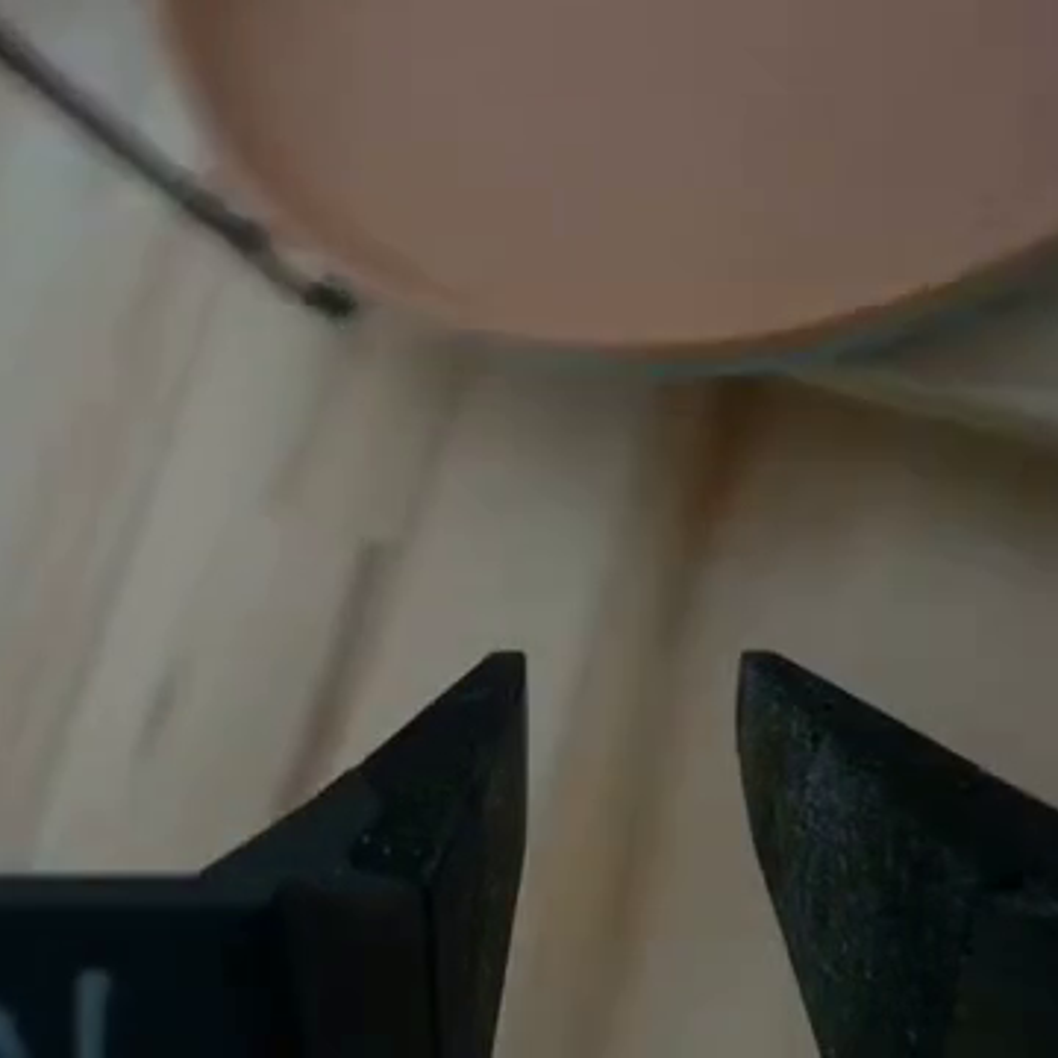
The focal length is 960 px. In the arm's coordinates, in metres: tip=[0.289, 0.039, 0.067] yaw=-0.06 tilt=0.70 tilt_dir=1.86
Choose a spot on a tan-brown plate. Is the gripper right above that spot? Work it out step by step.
Tan-brown plate: at (759, 148)
Going straight down, the gripper lands at: (724, 753)
Gap right in the picture ≈ 0.017 m
Gap up in the picture ≈ 0.089 m
Picture right, in the arm's axes = (cos(yaw), sin(yaw)) = (cos(-0.06), sin(-0.06)) = (0.998, -0.060)
Picture up, in the arm's axes = (-sin(yaw), cos(yaw)) = (0.060, 0.998)
Move = gap right · picture right + gap up · picture up = 0.017 · (0.998, -0.060) + 0.089 · (0.060, 0.998) = (0.022, 0.088) m
Goal = tip + move = (0.289, 0.039) + (0.022, 0.088) = (0.311, 0.127) m
Length of the move = √(0.022² + 0.088²) = 0.091 m
Lined up (within 0.02 m)? 0.091 ≥ 0.02, so no
